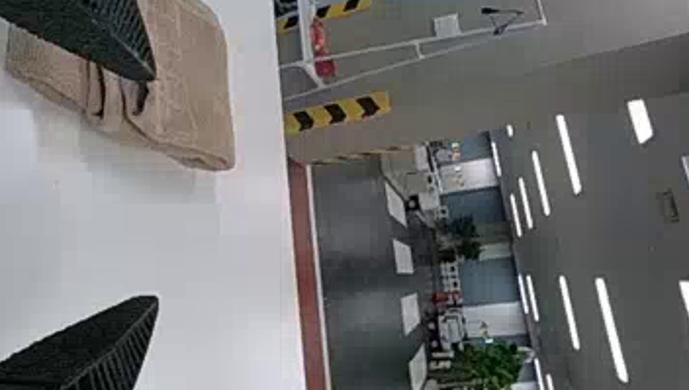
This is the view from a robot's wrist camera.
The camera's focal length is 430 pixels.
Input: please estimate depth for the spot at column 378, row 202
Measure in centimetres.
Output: 624.5 centimetres
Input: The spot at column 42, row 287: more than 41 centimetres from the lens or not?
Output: no
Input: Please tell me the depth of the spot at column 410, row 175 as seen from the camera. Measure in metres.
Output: 8.694 metres
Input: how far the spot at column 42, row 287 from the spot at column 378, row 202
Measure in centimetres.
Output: 601.7 centimetres
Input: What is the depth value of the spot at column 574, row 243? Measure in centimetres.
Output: 681.2 centimetres
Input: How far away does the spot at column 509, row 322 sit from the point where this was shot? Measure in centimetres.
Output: 1340.9 centimetres
